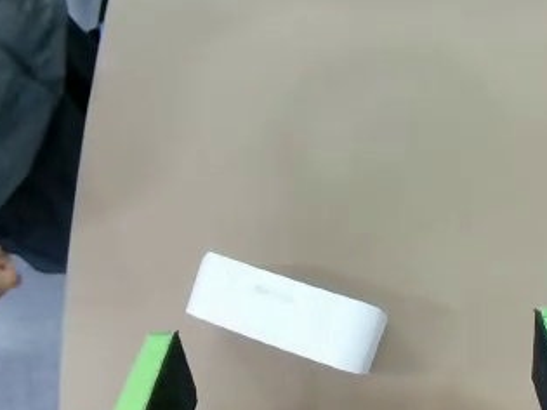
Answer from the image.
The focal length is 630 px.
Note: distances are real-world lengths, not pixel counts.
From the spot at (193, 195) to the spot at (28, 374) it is 52.5 inches.
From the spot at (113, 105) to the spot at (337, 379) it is 13.2 inches.
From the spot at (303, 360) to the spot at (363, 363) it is 3.2 inches.
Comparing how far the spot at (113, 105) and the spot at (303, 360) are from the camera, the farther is the spot at (113, 105).
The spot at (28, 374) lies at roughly 64.2 inches from the camera.
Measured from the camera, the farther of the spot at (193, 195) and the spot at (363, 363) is the spot at (193, 195).
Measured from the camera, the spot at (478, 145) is 19.3 inches away.
